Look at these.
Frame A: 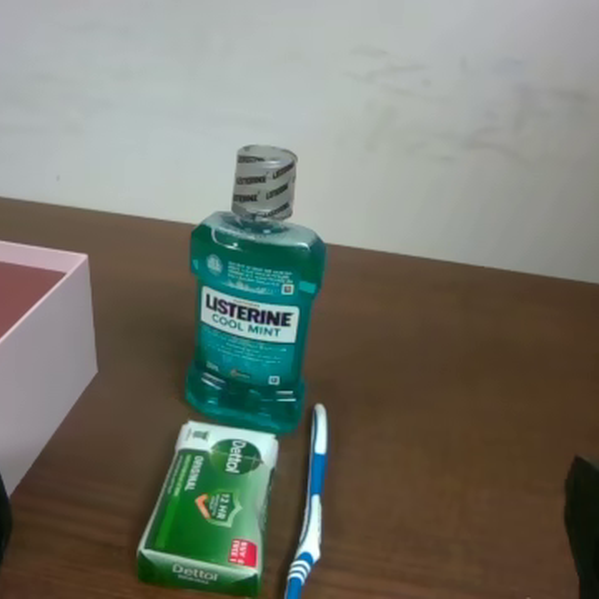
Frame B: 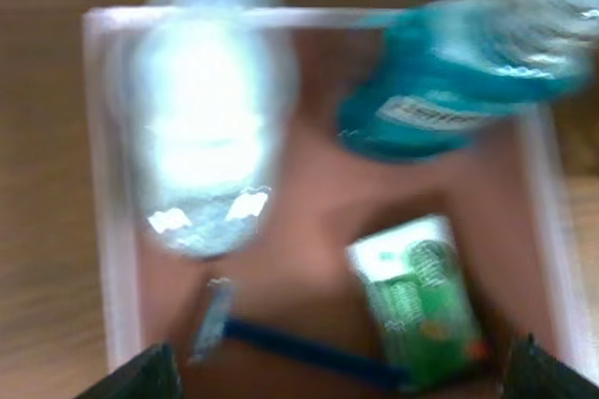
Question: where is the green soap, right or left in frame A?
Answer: left

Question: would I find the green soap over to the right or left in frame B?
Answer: right

